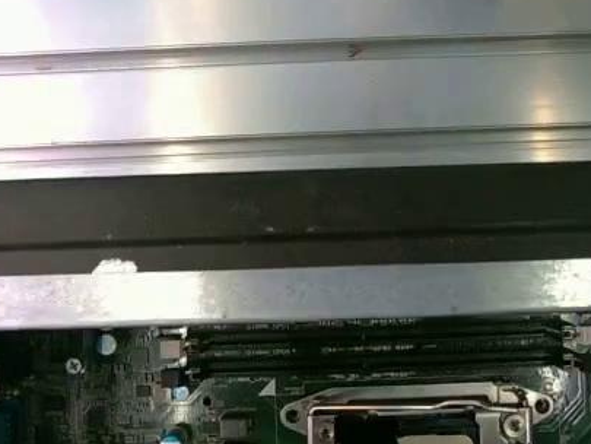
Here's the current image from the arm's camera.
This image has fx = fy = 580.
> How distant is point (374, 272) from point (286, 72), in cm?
19.7 centimetres
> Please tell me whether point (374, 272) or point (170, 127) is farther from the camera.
point (170, 127)
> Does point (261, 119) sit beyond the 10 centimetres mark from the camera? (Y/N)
Y
